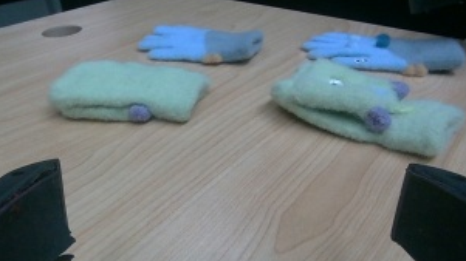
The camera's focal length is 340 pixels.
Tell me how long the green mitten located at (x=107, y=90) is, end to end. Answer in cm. 11
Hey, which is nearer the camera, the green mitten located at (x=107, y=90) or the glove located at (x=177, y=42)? green mitten
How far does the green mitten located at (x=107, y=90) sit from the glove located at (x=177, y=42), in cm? 14
